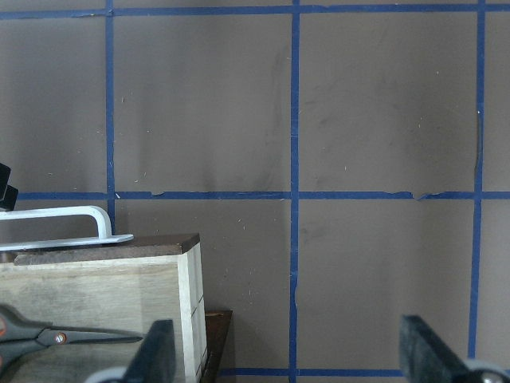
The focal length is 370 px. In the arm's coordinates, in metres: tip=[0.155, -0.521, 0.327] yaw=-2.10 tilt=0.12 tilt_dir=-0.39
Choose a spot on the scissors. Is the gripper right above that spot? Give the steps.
Scissors: pixel (24, 337)
Spot straight below the gripper: (272, 239)
Offset right in the picture ≈ -0.240 m
Offset up in the picture ≈ -0.072 m
Picture right, in the arm's axes = (cos(yaw), sin(yaw)) = (cos(-2.10), sin(-2.10)) = (-0.505, -0.863)
Picture up, in the arm's axes = (-sin(yaw), cos(yaw)) = (0.863, -0.505)
Move = offset right × picture right + offset up × picture up = -0.240 × (-0.505, -0.863) + (-0.072) × (0.863, -0.505) = (0.059, 0.243) m
Target = tip + move = (0.155, -0.521) + (0.059, 0.243) = (0.214, -0.278) m
Distance to move = √(0.059² + 0.243²) = 0.250 m
Lined up (within 0.02 m)? 0.250 ≥ 0.02, so no
